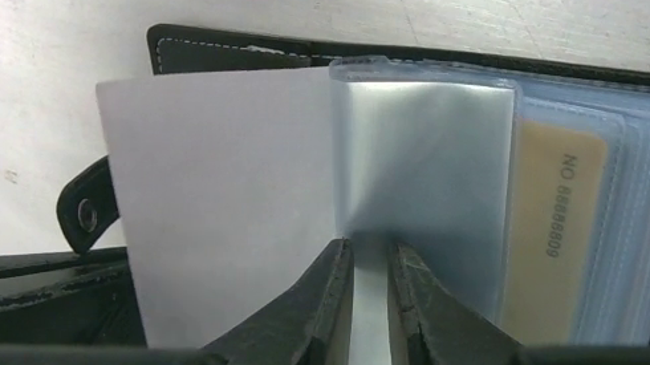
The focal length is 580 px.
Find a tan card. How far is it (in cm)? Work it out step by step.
Location: (561, 154)
Edge pixels: (512, 230), (591, 240)
Span in the image = √((591 − 512)² + (240 − 230)²) = 80 px
Actual span ≈ 1.7 cm
Distance from the camera = focal length × actual span ÷ span in the image = 580 × 1.7 ÷ 80 = 12.3 cm
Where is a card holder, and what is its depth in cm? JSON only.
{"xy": [187, 48], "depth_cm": 17.2}
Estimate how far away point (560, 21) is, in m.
0.126
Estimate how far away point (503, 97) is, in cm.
12.6
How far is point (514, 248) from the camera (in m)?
0.135
